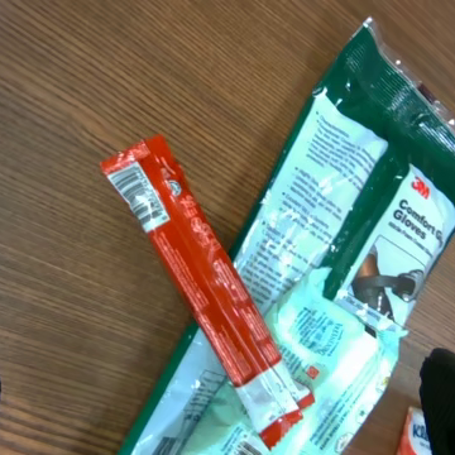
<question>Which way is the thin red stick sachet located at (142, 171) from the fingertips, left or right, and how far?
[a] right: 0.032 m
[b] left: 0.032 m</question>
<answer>b</answer>
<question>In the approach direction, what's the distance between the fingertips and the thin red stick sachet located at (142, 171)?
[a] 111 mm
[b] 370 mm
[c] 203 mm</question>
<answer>a</answer>
